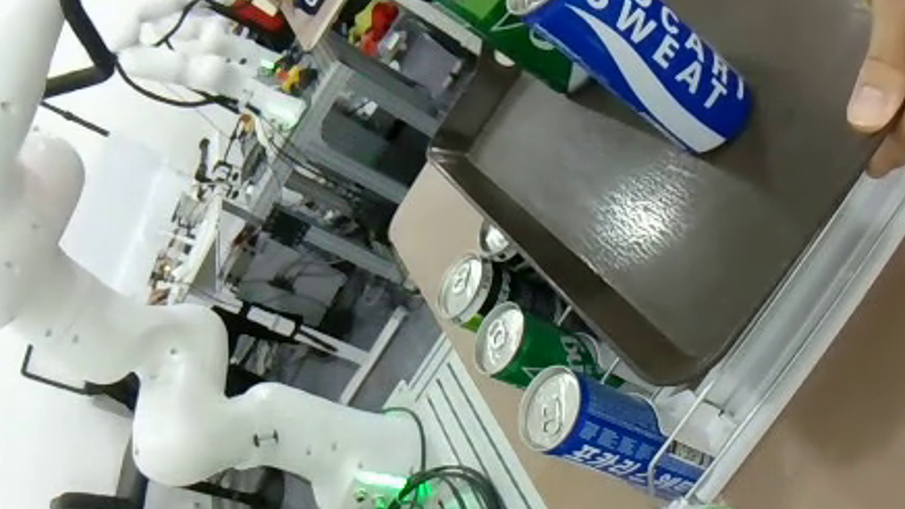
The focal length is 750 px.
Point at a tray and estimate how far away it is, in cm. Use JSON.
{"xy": [667, 244], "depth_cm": 40.7}
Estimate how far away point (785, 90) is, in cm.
37.0
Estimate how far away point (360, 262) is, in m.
2.773
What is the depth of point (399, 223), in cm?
106.0
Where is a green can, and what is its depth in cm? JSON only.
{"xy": [519, 343], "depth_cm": 48.1}
